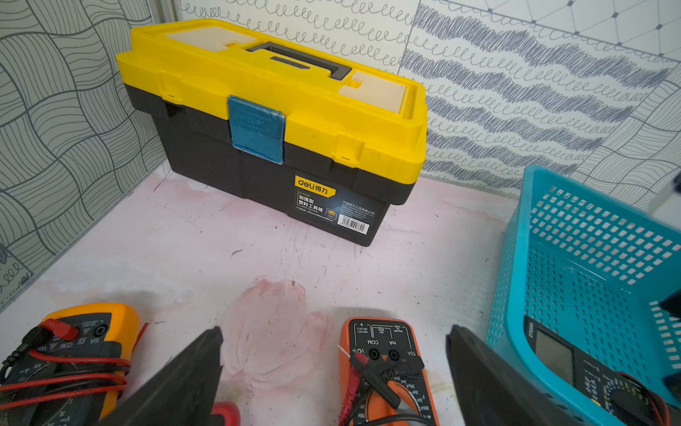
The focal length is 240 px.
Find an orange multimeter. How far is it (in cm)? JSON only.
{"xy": [381, 338], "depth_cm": 23.3}
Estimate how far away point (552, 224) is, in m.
0.40
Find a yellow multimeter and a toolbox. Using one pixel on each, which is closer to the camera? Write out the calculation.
Yellow multimeter: pixel (107, 323), depth: about 19.1 cm
Toolbox: pixel (294, 127), depth: about 24.3 cm
Depths: 19.1 < 24.3
Answer: yellow multimeter
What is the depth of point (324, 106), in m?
0.23
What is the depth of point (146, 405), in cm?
6.0
